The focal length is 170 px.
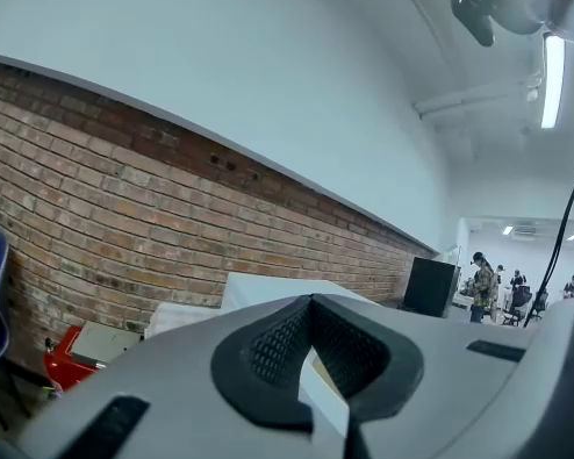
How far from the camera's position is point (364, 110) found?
93.9cm

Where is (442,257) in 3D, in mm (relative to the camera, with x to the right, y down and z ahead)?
(2687, 557, 2387)

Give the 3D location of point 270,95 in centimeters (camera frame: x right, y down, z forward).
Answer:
(-8.5, -56.9, 62.7)

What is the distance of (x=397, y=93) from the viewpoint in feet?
3.850

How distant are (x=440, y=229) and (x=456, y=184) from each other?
100.9 centimetres

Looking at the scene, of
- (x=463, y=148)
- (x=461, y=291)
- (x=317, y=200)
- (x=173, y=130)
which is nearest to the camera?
(x=173, y=130)

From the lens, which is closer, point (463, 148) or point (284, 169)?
point (284, 169)

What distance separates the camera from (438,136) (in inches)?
75.58

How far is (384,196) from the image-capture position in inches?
44.90

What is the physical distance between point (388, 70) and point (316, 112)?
122.5 centimetres

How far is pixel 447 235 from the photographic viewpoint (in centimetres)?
238.3

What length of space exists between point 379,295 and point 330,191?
1.283 metres

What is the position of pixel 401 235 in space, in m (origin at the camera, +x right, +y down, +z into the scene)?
(1.219, 0.083, 1.644)

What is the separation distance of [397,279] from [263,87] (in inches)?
83.61

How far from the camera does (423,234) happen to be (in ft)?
5.558

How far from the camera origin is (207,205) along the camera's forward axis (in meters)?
0.707

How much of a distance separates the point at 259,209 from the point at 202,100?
0.516 meters

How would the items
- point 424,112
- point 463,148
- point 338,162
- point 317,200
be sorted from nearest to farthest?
point 338,162
point 317,200
point 424,112
point 463,148

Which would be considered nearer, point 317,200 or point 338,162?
point 338,162

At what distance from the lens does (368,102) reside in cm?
95.8

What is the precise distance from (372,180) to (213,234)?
3.272 ft

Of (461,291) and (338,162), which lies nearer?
(338,162)

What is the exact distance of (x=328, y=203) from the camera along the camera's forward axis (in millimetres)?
1043
